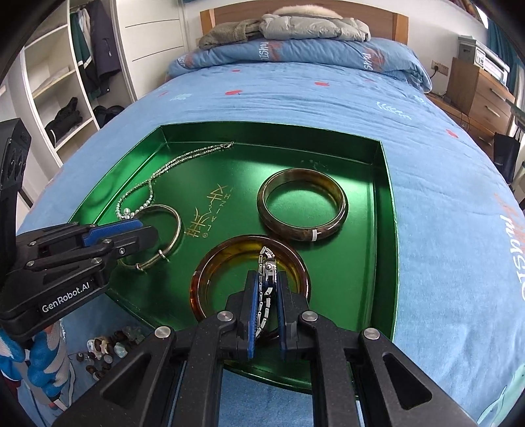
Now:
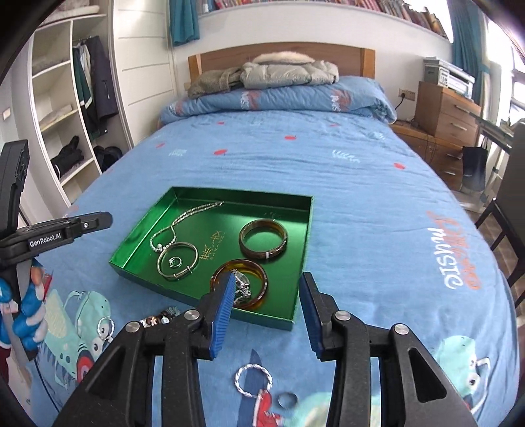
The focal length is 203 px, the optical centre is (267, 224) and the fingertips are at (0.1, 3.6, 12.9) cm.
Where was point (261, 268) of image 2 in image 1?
[296, 255]
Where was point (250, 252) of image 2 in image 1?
[280, 226]
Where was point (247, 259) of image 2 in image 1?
[270, 237]
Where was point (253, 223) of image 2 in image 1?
[285, 173]
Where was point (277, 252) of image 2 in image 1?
[332, 231]
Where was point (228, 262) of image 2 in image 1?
[228, 241]
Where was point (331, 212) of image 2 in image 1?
[399, 171]
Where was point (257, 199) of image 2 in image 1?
[288, 140]
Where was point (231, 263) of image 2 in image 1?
[233, 243]
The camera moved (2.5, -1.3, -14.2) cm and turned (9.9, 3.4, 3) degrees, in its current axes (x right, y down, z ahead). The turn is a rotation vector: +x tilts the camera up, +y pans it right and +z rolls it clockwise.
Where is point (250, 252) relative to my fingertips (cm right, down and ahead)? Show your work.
In image 1: (280, 226)
Lens distortion: small
With the camera's turn undone = (280, 226) rotated by (-9.9, -3.4, -3) degrees = (269, 261)
Parallax in x = 269 - 250 = 19 px
Pixels from centre = 269 - 267 = 2 px
Depth = (focal length * move right - pixels from centre * move ahead) / parallax = (203 * 2.5 - 2 * (-14.2)) / 19 = (507.5 - (-28.4)) / 19 = 535.9 / 19 = 28.2 cm
Right of the camera = (x - centre x) * depth / focal length = (250 - 267) * 28.2 / 203 = -2.4 cm
Down from the camera = (y - centre y) * depth / focal length = (252 - 224) * 28.2 / 203 = 3.9 cm
From the fingertips = (right, down, depth) - fingertips = (-2.4, 3.9, 28.2) - (0.1, 3.6, 12.9) = (-2.5, 0.3, 15.3) cm
If I closed now, would that point be between the fingertips? no
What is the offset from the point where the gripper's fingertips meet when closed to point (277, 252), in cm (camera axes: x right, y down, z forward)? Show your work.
In image 1: (332, 231)
Lens distortion: small
With the camera's turn undone = (332, 231) rotated by (-9.9, -3.4, -3) degrees = (321, 263)
Parallax in x = 321 - 277 = 44 px
Pixels from centre = 321 - 267 = 54 px
Depth = (focal length * move right - pixels from centre * move ahead) / parallax = (203 * 2.5 - 54 * (-14.2)) / 44 = (507.5 - (-766.8)) / 44 = 1274.3 / 44 = 29.0 cm
Right of the camera = (x - centre x) * depth / focal length = (277 - 267) * 29.0 / 203 = 1.4 cm
Down from the camera = (y - centre y) * depth / focal length = (252 - 224) * 29.0 / 203 = 4.0 cm
From the fingertips = (right, down, depth) - fingertips = (1.4, 4.0, 29.0) - (0.1, 3.6, 12.9) = (1.3, 0.4, 16.1) cm
If I closed now, would that point be between the fingertips? no
